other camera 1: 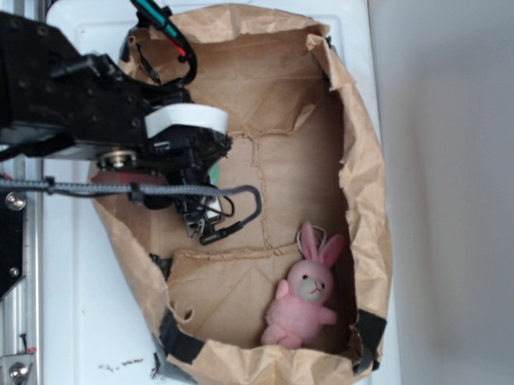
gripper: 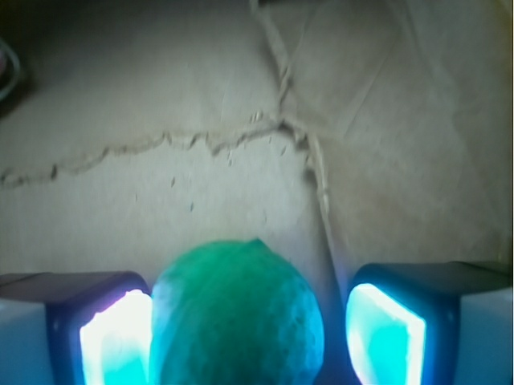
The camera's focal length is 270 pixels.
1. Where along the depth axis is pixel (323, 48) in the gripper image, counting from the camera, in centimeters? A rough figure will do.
11 centimeters.
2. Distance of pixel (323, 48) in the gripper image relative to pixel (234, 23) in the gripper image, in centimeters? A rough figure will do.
4 centimeters.
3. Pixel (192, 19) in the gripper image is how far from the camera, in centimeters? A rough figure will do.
11 centimeters.
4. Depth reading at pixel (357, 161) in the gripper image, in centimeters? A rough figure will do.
10 centimeters.
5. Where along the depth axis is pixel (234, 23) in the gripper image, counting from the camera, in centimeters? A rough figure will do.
11 centimeters.
